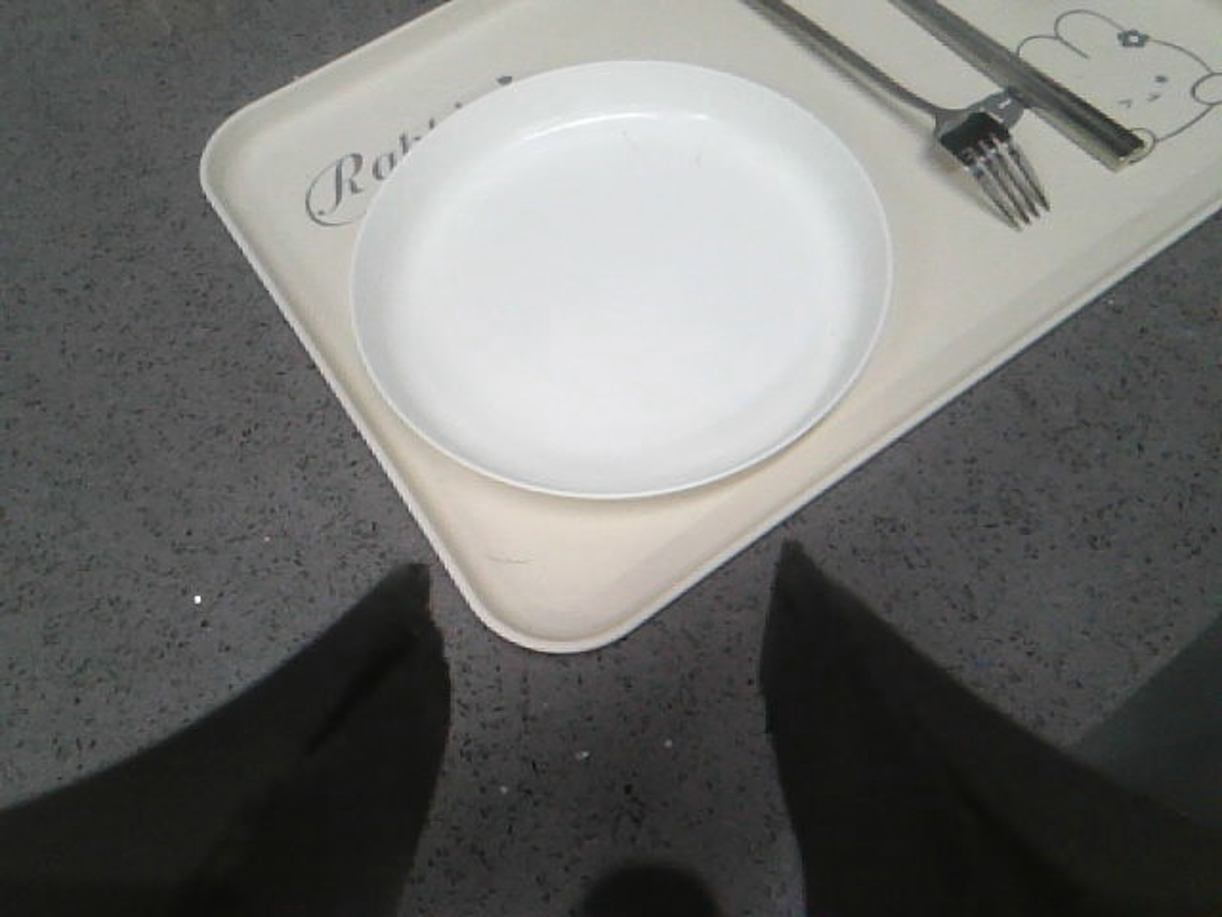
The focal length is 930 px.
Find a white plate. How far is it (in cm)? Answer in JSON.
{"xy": [621, 272], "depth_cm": 33.9}
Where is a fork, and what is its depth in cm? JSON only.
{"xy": [974, 132], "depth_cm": 34.0}
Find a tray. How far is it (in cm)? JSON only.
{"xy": [562, 574], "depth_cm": 28.8}
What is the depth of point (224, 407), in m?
0.329
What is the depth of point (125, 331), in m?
0.349
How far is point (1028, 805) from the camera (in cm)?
7.0
